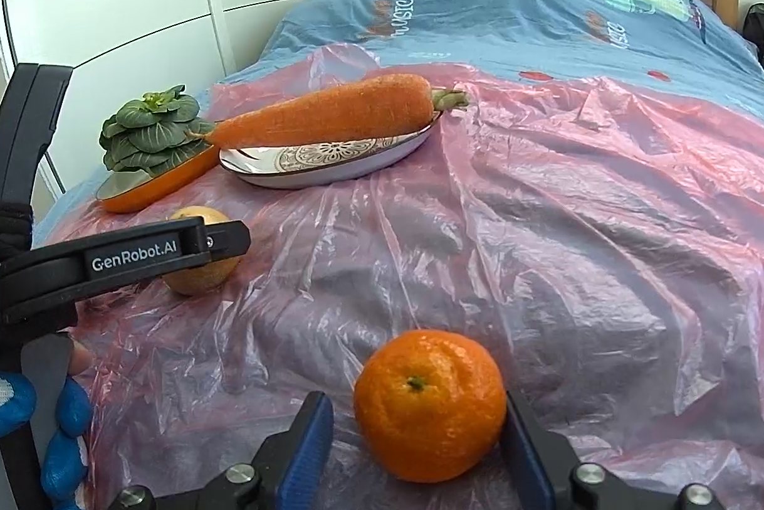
The width of the orange at pixel <427, 397> is 4.1 cm.
The orange at pixel <427, 397> lies at roughly 9.5 cm from the camera.
